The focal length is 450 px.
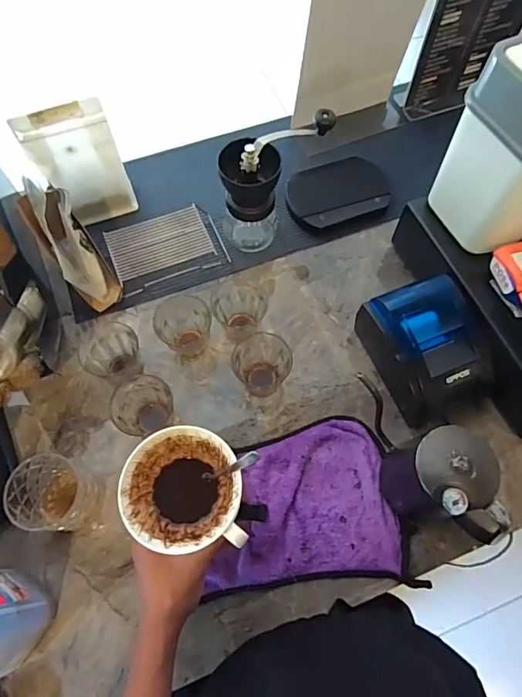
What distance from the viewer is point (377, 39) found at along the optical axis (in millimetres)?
768

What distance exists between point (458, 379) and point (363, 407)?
0.13 metres

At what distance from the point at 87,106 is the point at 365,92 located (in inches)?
19.53

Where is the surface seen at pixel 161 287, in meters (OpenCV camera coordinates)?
(-0.159, -0.098, 0.716)

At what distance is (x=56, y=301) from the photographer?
0.71 metres

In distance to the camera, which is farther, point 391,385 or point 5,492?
point 391,385

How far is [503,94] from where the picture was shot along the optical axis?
1.527 feet

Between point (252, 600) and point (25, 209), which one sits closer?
point (252, 600)

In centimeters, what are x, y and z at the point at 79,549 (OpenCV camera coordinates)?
(-22.9, 25.3, 56.7)

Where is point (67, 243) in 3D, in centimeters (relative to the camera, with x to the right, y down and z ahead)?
(-31.5, -17.1, 73.1)

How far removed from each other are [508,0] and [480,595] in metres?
1.51

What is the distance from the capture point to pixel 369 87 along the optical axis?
823mm

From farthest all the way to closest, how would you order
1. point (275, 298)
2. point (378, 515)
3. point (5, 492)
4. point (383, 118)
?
point (383, 118), point (275, 298), point (378, 515), point (5, 492)

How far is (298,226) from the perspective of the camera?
29.60 inches

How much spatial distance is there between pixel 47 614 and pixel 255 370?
0.40m

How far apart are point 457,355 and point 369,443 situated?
6.55 inches

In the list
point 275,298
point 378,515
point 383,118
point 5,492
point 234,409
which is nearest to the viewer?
point 5,492

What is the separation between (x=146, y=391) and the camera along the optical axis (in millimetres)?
620

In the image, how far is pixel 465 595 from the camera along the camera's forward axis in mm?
1393

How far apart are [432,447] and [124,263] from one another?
0.51m

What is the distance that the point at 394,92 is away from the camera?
2.843 ft

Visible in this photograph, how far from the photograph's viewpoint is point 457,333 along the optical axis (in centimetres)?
60.5

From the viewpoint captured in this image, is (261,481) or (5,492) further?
(261,481)
